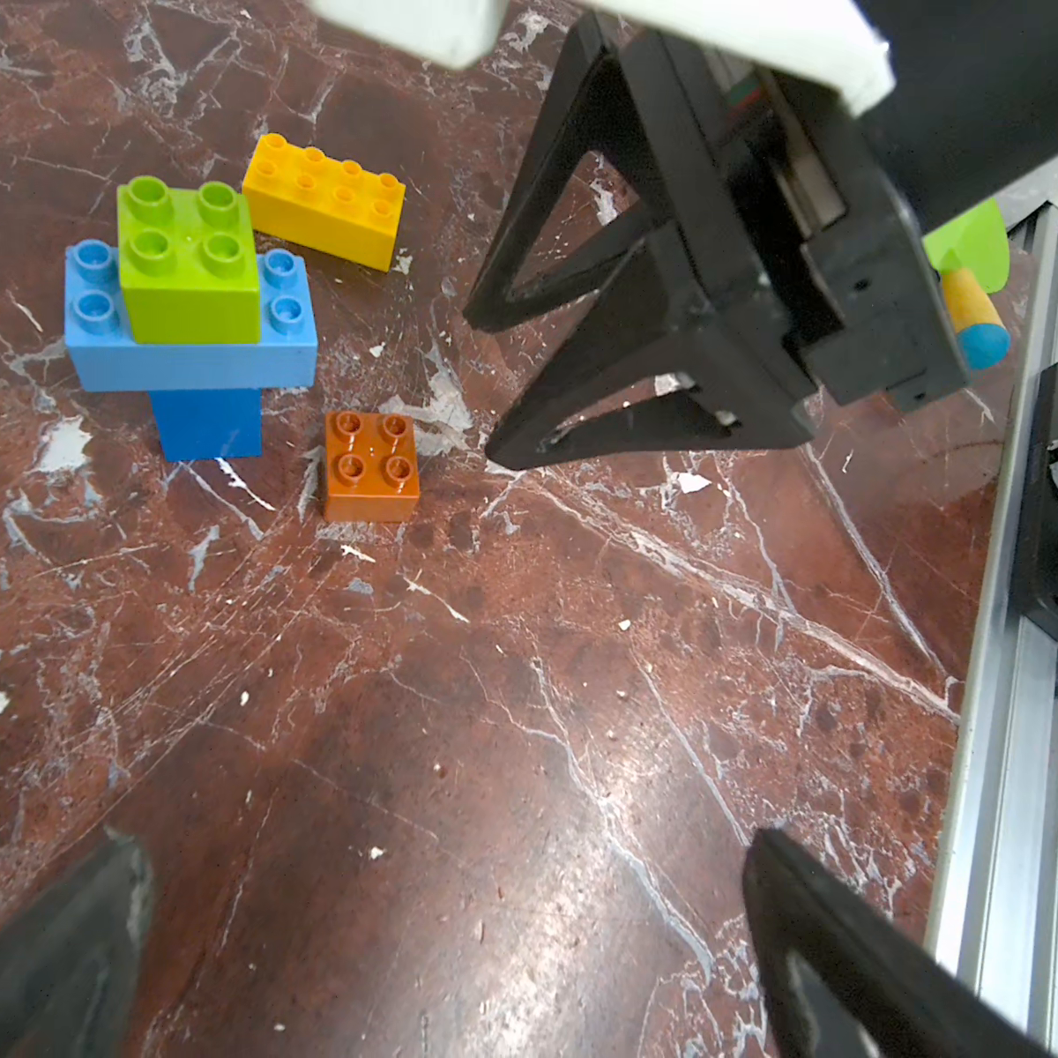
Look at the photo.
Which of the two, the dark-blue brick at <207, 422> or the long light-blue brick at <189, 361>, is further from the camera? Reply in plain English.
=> Of the dark-blue brick at <207, 422> and the long light-blue brick at <189, 361>, the more remote from the camera is the dark-blue brick.
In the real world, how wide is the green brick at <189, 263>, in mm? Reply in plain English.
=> From the image, the width of the green brick at <189, 263> is estimated at 31 mm.
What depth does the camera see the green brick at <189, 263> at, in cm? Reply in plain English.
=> The estimated depth of the green brick at <189, 263> from the camera is 14.6 cm.
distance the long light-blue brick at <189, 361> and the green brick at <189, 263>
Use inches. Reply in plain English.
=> The direct distance between the long light-blue brick at <189, 361> and the green brick at <189, 263> works out to 1.0 in.
